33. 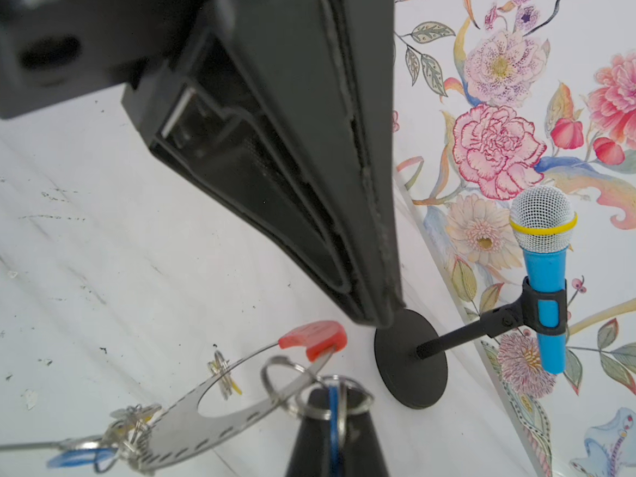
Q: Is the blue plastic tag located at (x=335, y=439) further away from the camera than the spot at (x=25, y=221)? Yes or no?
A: no
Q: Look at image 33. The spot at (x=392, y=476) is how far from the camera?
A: about 418 millimetres
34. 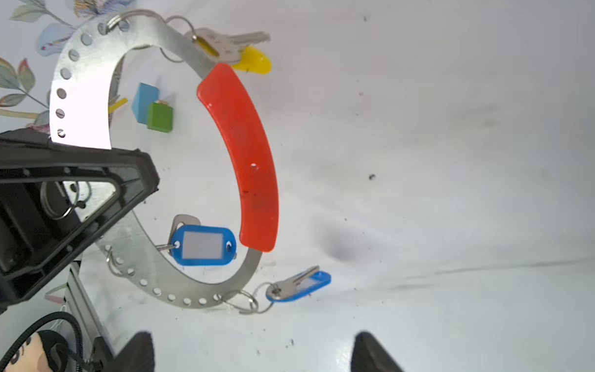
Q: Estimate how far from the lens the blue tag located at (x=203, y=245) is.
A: about 151 millimetres
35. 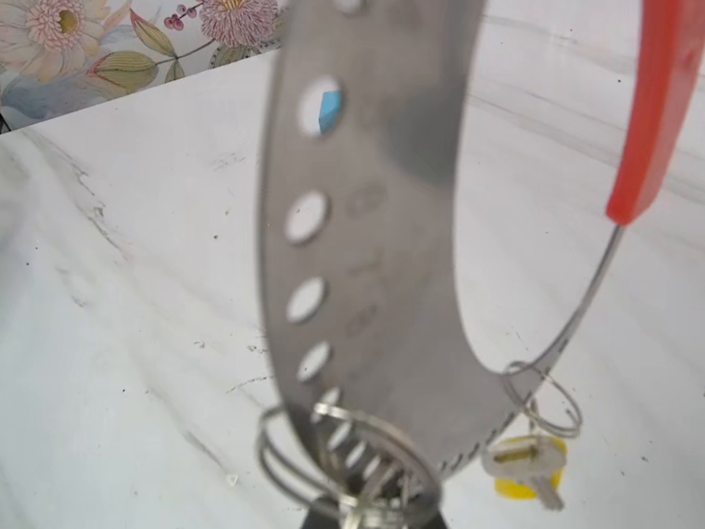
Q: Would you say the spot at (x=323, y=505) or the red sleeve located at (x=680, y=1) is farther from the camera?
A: the spot at (x=323, y=505)
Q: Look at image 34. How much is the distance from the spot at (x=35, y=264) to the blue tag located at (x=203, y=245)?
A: about 74 millimetres
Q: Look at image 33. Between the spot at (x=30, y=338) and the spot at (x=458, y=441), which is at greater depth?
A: the spot at (x=458, y=441)
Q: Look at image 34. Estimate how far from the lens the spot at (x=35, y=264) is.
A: about 132 millimetres
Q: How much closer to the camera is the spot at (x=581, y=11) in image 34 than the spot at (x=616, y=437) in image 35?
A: 107 millimetres
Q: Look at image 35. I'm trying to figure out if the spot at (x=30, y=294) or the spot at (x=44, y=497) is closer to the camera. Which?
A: the spot at (x=44, y=497)
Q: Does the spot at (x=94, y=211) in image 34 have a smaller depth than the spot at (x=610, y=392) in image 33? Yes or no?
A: yes
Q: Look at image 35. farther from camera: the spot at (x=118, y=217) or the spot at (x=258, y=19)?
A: the spot at (x=258, y=19)
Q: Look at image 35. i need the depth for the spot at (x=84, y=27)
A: about 561 millimetres
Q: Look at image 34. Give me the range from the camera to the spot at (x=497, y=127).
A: about 186 millimetres
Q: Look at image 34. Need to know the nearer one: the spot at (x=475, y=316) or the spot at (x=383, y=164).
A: the spot at (x=475, y=316)
